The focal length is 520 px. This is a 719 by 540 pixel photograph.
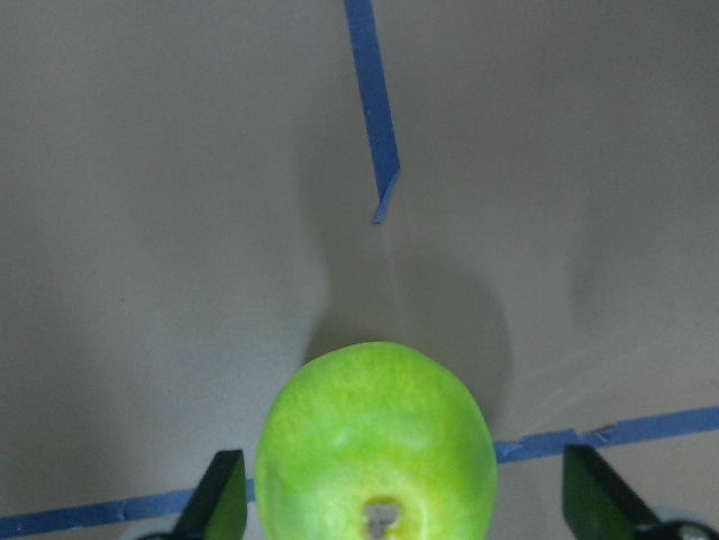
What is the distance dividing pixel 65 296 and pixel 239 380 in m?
0.078

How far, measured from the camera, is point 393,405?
0.525 ft

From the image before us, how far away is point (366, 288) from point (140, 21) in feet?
0.429

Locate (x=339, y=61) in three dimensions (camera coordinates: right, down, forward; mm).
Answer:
(-8, -77, 192)

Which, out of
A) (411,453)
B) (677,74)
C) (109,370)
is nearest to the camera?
(411,453)

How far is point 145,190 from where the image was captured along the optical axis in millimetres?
202

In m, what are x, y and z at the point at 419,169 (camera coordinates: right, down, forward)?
(0.022, -0.038, 0.195)

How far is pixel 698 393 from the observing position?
0.200m

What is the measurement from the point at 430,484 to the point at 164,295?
0.124 metres

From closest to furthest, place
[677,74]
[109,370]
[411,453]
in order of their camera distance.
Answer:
[411,453], [677,74], [109,370]

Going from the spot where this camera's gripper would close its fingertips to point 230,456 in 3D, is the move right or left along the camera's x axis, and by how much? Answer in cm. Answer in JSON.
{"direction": "left", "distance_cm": 4.7}

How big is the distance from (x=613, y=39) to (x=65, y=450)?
267mm

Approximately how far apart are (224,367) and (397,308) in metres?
0.073

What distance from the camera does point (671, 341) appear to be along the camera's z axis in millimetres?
198

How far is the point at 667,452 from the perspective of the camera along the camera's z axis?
20.4 cm

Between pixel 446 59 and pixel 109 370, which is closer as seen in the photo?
pixel 446 59

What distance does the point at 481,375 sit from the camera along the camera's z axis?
0.670 ft

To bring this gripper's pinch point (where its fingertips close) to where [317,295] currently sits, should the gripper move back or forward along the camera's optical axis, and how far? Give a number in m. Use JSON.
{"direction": "forward", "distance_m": 0.043}

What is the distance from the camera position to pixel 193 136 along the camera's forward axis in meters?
0.198

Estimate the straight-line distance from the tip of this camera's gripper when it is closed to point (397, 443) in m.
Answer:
0.008

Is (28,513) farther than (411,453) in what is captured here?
Yes

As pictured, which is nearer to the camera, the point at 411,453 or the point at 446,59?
the point at 411,453

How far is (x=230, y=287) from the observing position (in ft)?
0.673

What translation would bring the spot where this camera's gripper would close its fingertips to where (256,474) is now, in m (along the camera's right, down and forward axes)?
(-0.048, 0.011, 0.018)

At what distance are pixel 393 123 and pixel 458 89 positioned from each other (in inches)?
1.04

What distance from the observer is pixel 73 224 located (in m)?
0.205

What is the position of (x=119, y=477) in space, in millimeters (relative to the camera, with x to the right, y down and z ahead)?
(-101, 86, 218)
